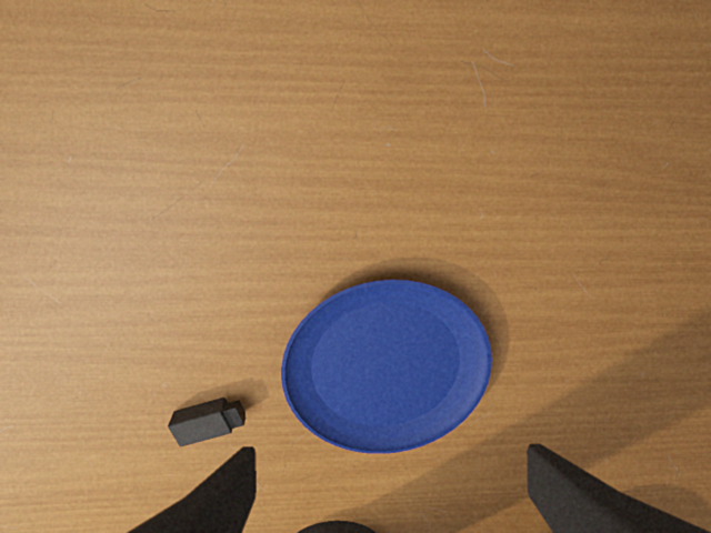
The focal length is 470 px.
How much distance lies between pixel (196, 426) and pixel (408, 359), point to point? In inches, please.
5.9
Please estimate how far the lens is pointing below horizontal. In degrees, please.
65
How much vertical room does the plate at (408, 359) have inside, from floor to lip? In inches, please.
0.3
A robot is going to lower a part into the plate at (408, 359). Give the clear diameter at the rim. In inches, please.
5.4
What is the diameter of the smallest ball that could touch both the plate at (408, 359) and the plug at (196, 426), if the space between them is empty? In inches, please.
1.3
